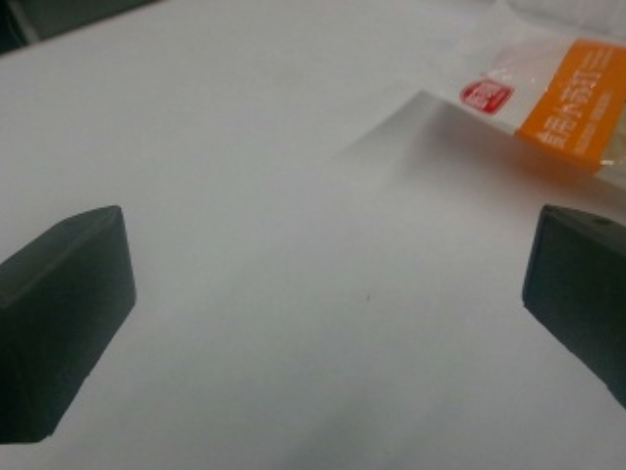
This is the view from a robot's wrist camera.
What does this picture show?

Two dark gripper fingers reach over a plain white surface, with a partly visible clear and orange plastic packet at the upper right.

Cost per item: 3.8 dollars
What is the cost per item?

3.8 dollars

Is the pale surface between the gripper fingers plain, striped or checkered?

plain

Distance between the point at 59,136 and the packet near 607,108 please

approx 31.2 cm

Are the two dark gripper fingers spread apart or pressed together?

spread apart

